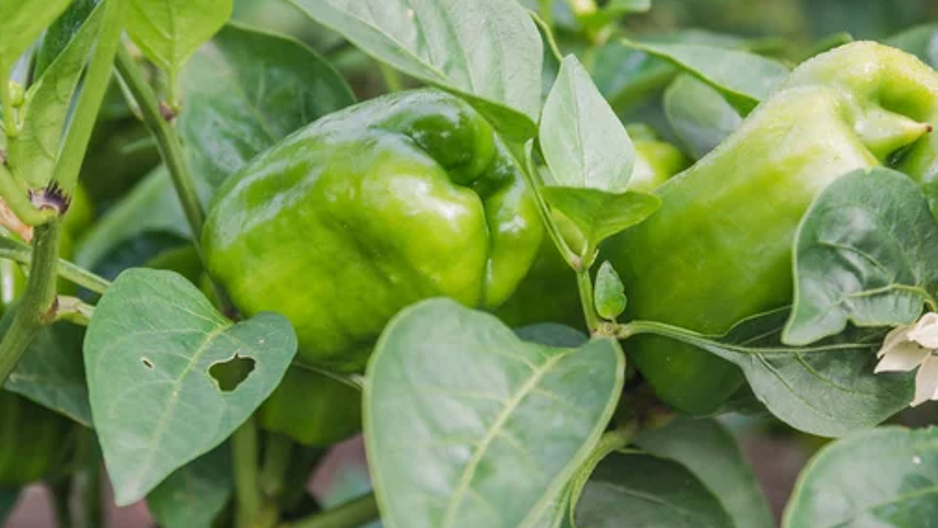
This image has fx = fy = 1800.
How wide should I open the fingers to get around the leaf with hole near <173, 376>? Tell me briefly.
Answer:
Around 47 mm across.
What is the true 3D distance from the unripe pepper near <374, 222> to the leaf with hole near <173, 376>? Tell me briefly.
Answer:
72 mm
